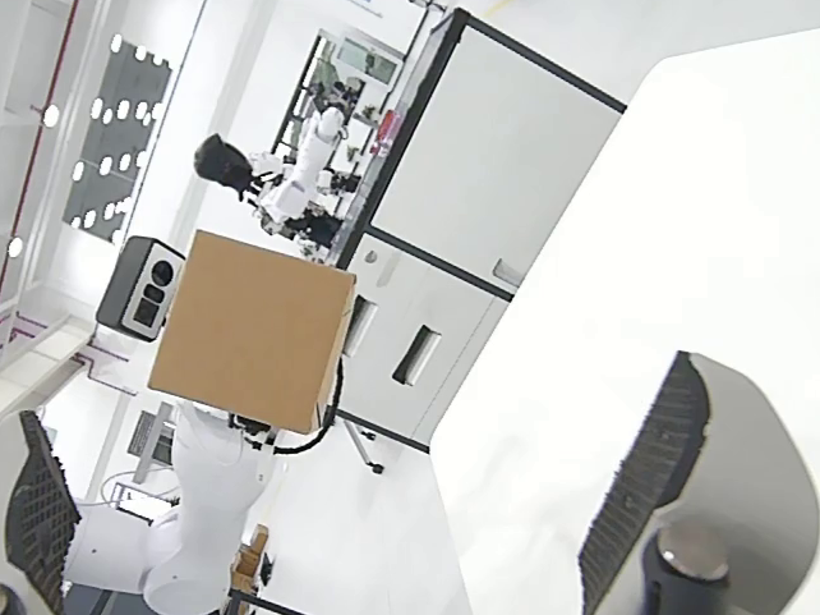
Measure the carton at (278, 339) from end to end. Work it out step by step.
Real size: about 8.4 cm
Edges: (172, 307), (338, 357)
Size in the image = sqrt((338 - 172)^2 + (357 - 307)^2) = 173 px
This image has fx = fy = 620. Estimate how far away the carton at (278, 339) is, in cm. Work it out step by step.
Distance from the camera = focal length * real size / size in the image = 620 * 8.4 / 173 = 30.1 cm
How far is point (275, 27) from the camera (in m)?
5.760
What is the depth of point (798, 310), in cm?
39.3
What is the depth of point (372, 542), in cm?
316.2
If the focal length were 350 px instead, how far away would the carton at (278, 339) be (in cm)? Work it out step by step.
Distance from the camera = focal length * real size / size in the image = 350 * 8.4 / 173 = 17.0 cm
